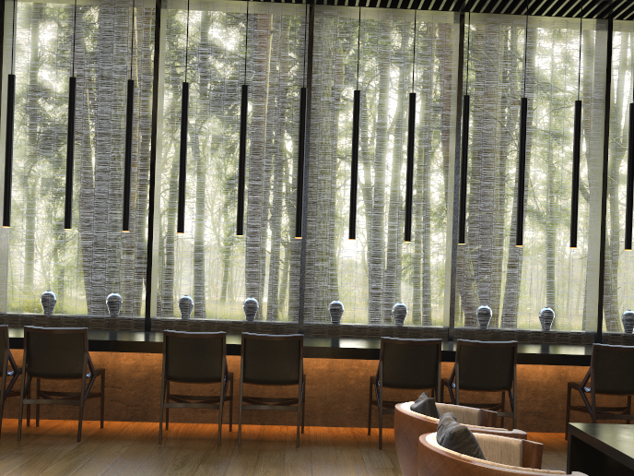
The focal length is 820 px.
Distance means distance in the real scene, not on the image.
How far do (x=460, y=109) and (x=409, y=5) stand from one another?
1.12 m

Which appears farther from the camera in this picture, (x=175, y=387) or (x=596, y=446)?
(x=175, y=387)

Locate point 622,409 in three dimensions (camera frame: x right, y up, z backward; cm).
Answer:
(247, -138, -648)

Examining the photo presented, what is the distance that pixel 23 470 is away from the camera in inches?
197

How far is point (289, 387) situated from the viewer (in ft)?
22.3

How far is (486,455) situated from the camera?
3.58 meters

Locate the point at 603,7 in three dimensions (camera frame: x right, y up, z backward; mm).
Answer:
(2755, 2208, -7894)

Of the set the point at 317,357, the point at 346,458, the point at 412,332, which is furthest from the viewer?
the point at 412,332

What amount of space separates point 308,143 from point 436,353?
2877mm

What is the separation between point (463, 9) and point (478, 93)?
13.5 metres

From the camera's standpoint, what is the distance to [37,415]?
6425 mm

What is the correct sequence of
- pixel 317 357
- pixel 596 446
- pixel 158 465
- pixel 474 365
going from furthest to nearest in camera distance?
pixel 317 357 → pixel 474 365 → pixel 158 465 → pixel 596 446

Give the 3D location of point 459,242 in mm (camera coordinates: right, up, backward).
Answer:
(1212, -37, -6910)

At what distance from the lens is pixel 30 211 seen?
21.0m

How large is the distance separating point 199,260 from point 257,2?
13.4m

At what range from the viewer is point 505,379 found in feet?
20.0

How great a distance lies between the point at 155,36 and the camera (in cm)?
812

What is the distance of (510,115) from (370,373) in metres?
3.13

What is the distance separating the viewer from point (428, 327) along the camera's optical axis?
812 centimetres

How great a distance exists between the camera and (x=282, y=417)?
678 centimetres

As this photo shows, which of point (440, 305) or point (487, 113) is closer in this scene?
point (487, 113)

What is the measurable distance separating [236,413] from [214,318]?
149cm
